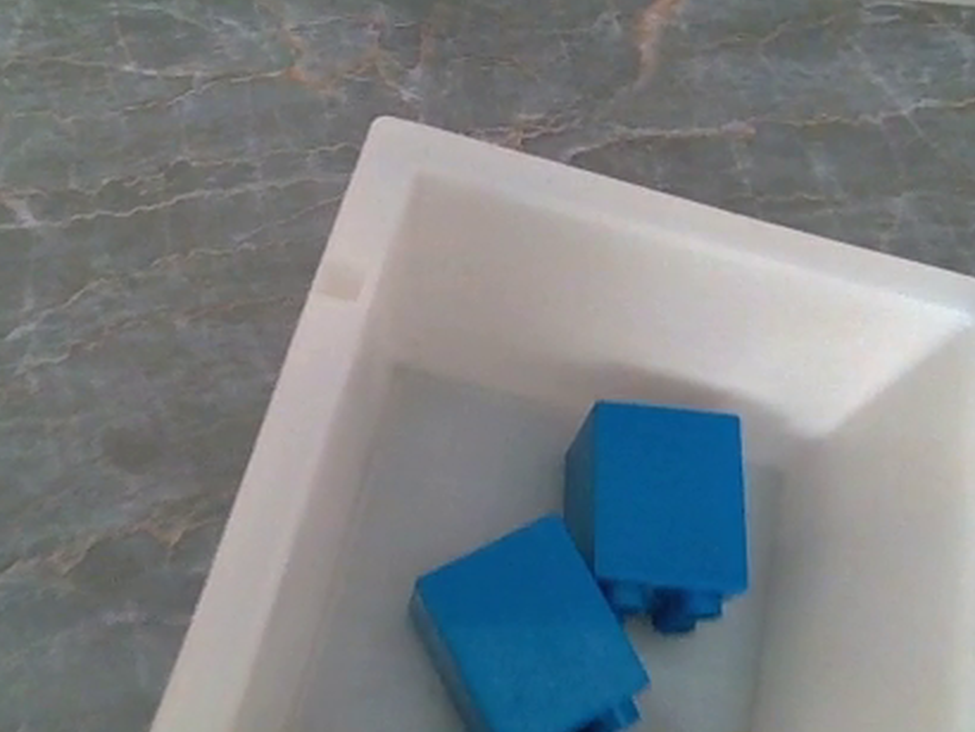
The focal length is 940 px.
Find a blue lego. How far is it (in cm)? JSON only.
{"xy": [543, 673], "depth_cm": 17.6}
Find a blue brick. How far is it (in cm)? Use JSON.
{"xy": [655, 471], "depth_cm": 19.3}
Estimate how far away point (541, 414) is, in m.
0.229
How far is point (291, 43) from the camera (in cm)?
26.7
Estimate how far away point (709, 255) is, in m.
0.163
